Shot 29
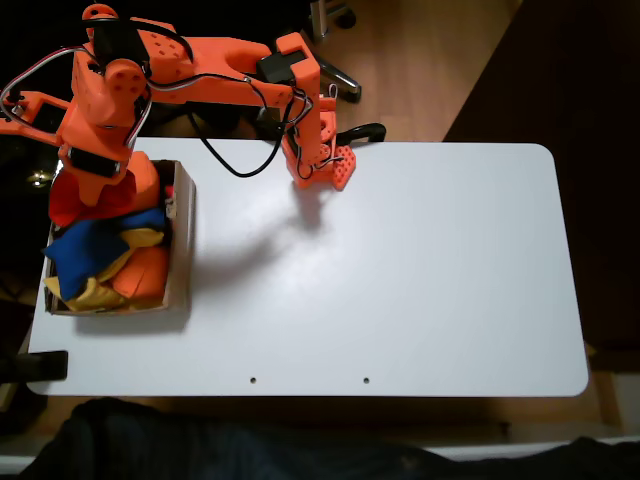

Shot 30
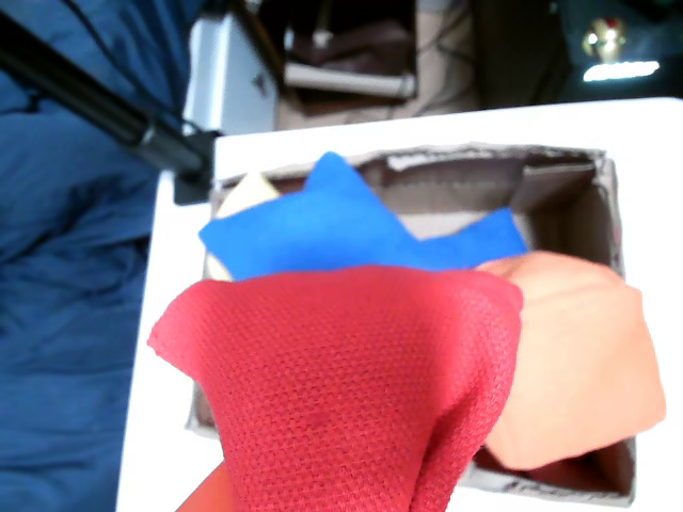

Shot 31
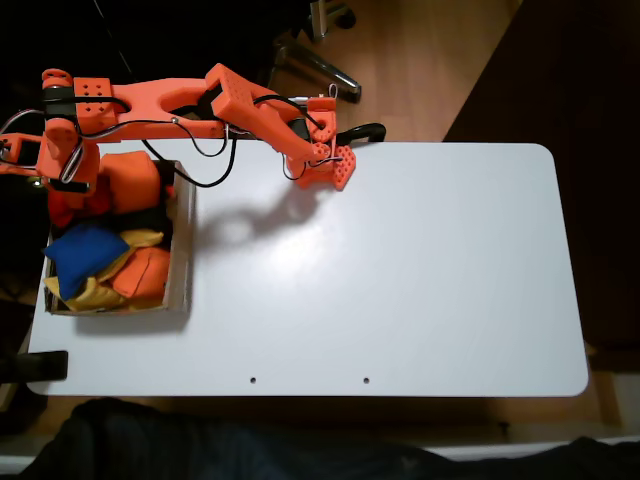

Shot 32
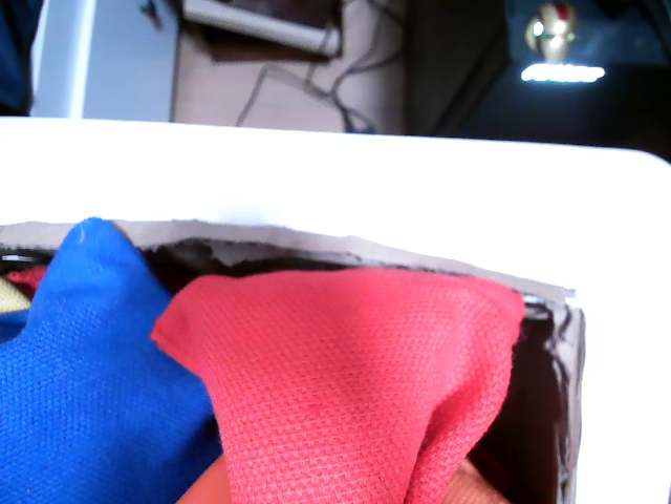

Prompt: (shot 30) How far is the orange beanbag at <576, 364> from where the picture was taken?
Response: 12.0 cm

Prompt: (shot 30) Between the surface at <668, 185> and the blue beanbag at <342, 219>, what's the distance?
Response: 19.9 cm

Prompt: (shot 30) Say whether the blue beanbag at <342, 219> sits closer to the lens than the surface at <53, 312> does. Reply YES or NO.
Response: YES

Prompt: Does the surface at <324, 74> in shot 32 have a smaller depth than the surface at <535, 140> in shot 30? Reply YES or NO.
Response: NO

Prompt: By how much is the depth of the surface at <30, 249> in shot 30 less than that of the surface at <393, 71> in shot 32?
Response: 11.7 cm

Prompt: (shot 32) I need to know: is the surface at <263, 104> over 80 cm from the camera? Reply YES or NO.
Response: NO

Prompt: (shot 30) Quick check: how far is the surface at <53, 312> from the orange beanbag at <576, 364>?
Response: 44.4 cm

